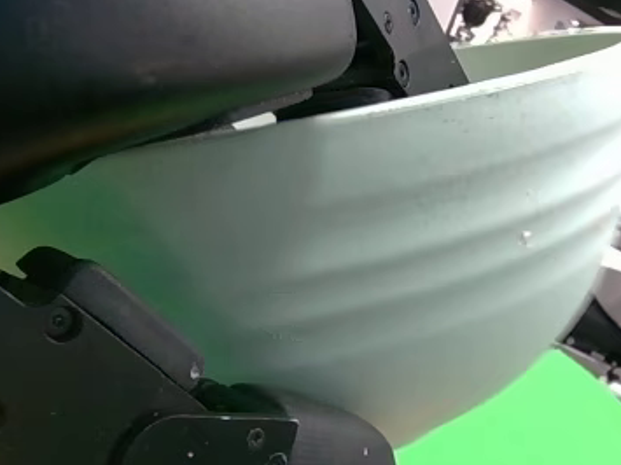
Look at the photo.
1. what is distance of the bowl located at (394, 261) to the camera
About 93 millimeters
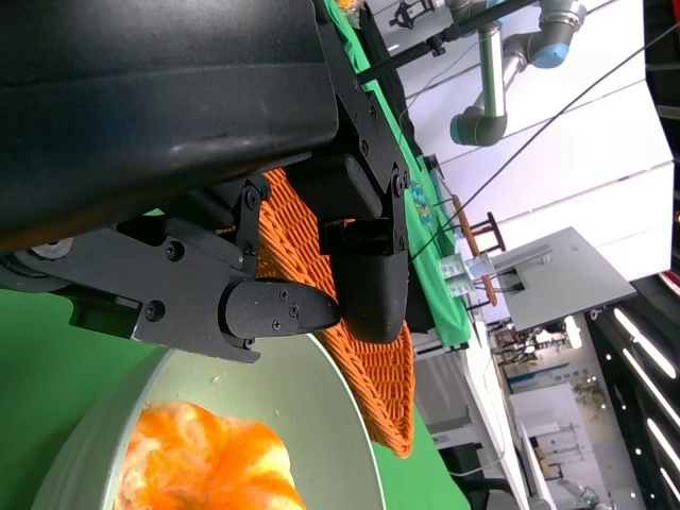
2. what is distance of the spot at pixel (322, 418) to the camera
About 277 millimeters
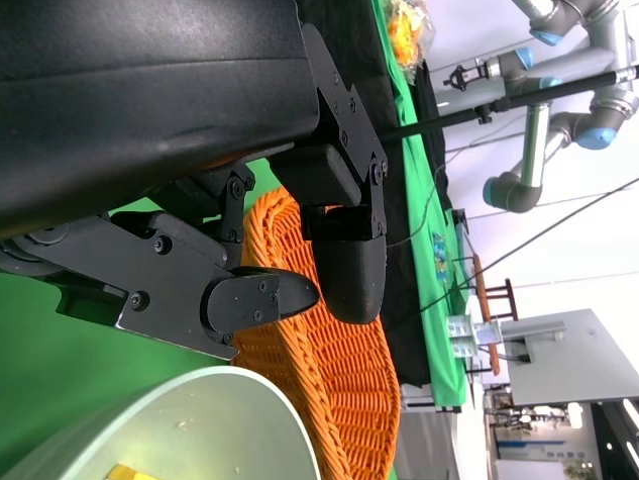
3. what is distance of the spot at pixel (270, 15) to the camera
About 80 millimeters
